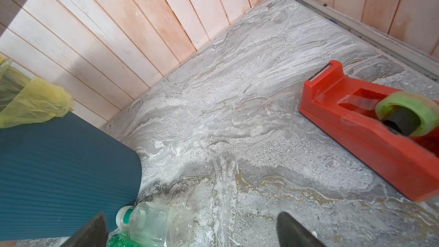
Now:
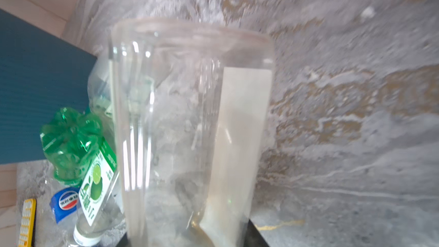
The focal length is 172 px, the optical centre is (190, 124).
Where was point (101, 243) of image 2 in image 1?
out of view
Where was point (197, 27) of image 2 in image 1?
[218, 182]
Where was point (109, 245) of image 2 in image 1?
out of view
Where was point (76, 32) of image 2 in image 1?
[126, 125]
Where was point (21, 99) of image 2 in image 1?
[89, 198]
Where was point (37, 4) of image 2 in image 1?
[103, 97]
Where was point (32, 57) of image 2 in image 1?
[104, 167]
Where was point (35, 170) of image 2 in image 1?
hidden
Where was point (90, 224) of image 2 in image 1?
out of view
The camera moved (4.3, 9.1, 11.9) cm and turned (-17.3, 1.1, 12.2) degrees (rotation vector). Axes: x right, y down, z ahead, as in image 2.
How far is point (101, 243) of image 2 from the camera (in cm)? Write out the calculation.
Match in image 1: out of view, so can't triangulate
Depth by eye ≈ 26.6 cm
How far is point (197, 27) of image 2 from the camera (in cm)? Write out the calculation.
Match in image 1: (218, 182)
Lens distortion: small, but non-square pixels can throw off triangulation
Depth by eye ≈ 19.0 cm
